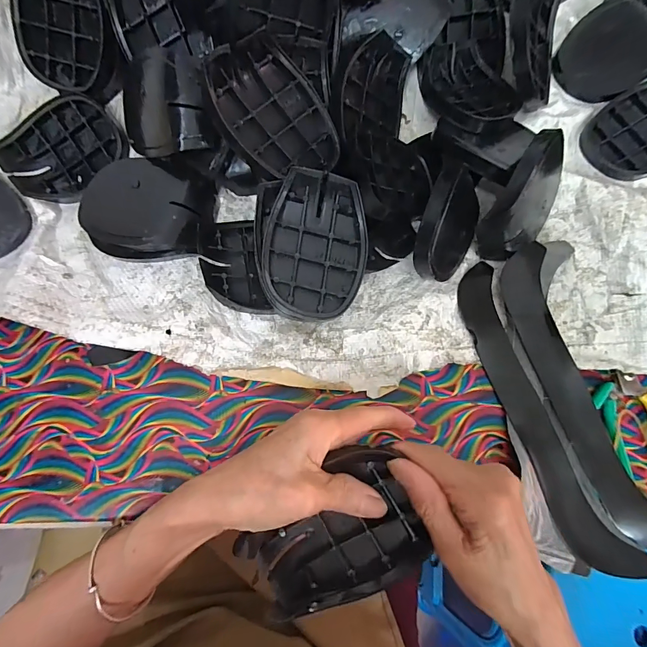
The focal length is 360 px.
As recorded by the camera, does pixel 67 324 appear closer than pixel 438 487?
No

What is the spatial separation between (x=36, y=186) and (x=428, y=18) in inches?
17.73

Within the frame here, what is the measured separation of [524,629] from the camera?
0.717ft

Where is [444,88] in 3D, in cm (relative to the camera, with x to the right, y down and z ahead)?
(12.9, -25.2, 39.9)

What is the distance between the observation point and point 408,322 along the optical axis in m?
0.355

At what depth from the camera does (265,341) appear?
35.3 centimetres

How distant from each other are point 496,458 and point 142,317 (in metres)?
0.355

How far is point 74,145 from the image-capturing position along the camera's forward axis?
384 mm

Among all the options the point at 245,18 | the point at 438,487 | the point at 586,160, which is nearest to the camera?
the point at 438,487

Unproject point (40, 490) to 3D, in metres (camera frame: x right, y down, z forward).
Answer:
(-0.247, 0.146, 0.309)

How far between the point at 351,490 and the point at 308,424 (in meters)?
0.054

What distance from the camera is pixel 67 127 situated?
14.97 inches

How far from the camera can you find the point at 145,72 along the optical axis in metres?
0.366

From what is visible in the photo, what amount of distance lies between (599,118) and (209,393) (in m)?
0.509

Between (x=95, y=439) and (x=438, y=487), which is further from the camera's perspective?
(x=95, y=439)

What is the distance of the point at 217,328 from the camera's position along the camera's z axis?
348 mm

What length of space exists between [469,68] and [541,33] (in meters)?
0.085

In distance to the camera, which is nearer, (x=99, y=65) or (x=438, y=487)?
(x=438, y=487)

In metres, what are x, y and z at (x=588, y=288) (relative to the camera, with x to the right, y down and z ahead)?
(0.262, -0.034, 0.370)

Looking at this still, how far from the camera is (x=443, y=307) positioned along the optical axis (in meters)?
0.371

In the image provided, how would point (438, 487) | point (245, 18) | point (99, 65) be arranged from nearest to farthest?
point (438, 487) → point (245, 18) → point (99, 65)

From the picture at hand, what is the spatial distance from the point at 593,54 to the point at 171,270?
0.516 meters

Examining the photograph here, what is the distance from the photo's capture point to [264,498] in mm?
217
